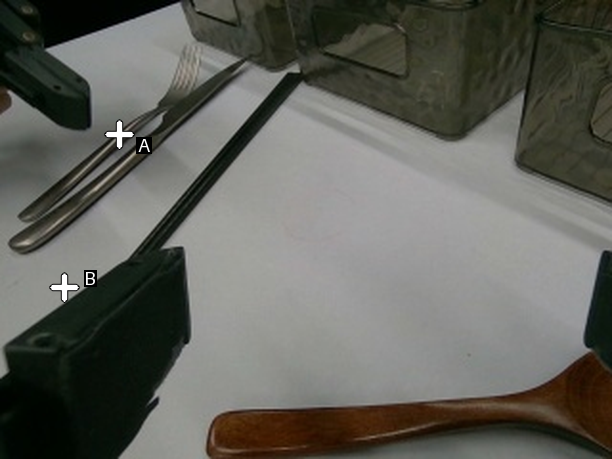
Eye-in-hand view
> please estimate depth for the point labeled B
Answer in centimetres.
22.4 cm
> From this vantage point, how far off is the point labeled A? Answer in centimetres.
32.0 cm
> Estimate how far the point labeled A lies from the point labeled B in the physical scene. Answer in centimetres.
13.9 cm
